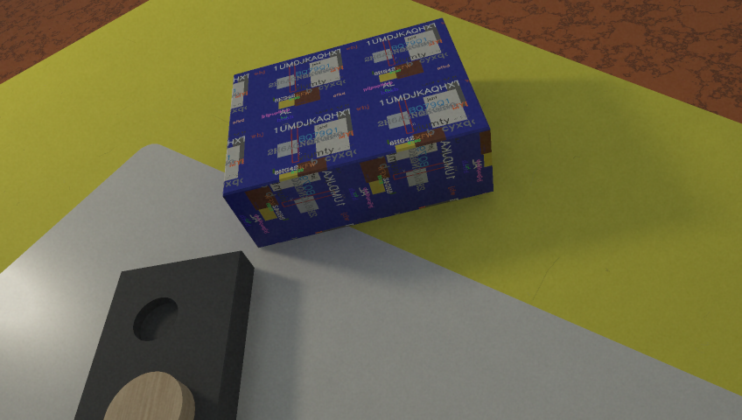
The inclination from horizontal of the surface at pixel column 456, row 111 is 0 deg.
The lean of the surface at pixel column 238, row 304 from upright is 1 deg.
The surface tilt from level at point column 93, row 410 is 0 deg.
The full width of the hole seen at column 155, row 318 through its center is 2.0 centimeters.
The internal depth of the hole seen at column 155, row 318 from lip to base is 0.5 centimeters.
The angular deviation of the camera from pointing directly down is 41 deg.
